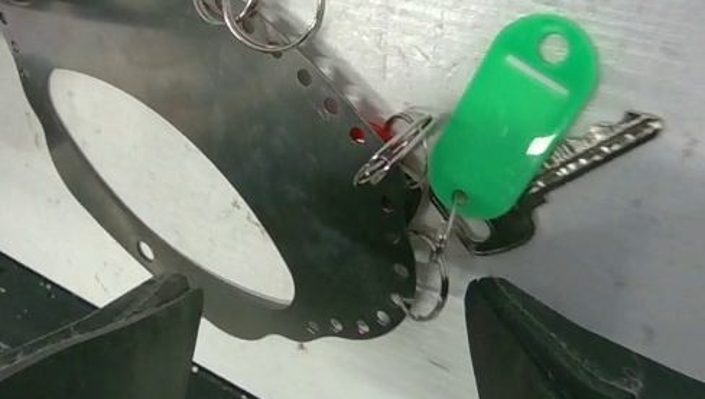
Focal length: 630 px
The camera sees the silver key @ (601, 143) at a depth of 128mm.
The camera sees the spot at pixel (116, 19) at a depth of 183mm.
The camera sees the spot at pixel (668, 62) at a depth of 116mm.
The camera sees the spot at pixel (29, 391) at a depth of 77mm.
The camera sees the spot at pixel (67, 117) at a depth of 219mm.
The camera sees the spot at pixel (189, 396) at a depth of 260mm.
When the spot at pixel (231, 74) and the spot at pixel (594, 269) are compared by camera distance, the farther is the spot at pixel (231, 74).
